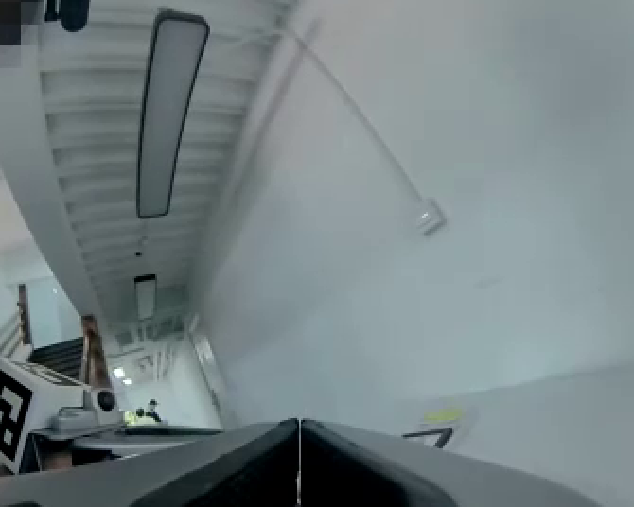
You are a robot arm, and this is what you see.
1. how much farther is pixel (226, 218) compared to pixel (237, 156)
Answer in m. No need to be exact.
0.3
